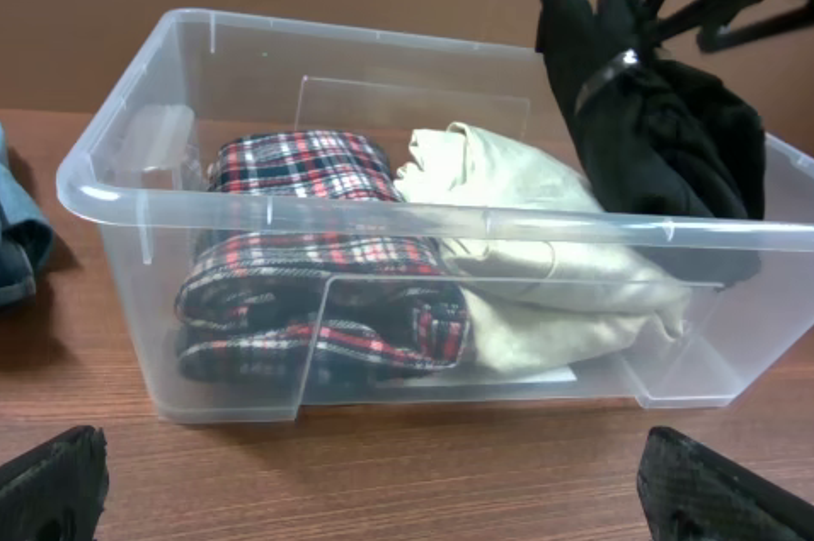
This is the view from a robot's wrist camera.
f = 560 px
To get the dark cloth at column 670, row 136 more centred, should the arm rotate the camera a bit right?
yes

For a narrow frame that holds only half the photo, left or right, which half should go in so the dark cloth at column 670, row 136 is excluded?
left

